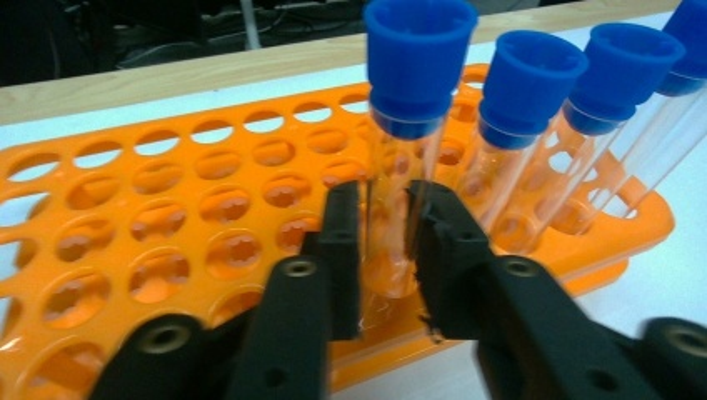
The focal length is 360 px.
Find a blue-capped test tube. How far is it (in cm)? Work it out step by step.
Pixel: (539, 62)
Opposite edges: (459, 191), (553, 36)
Size in the image = √((553 − 459)² + (191 − 36)²) = 181 px
True size ≈ 3.6 cm
Depth = focal length × true size / size in the image = 360 × 3.6 / 181 = 7.2 cm
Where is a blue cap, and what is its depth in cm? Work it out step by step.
Pixel: (419, 29)
Opposite edges: (367, 60), (464, 60)
Size in the image = 464 − 367 = 97 px
True size ≈ 1.5 cm
Depth = focal length × true size / size in the image = 360 × 1.5 / 97 = 5.6 cm
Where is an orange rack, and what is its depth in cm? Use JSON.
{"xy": [157, 209], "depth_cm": 12.9}
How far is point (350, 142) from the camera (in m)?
0.153
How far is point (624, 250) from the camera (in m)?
0.124
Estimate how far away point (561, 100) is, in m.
0.067
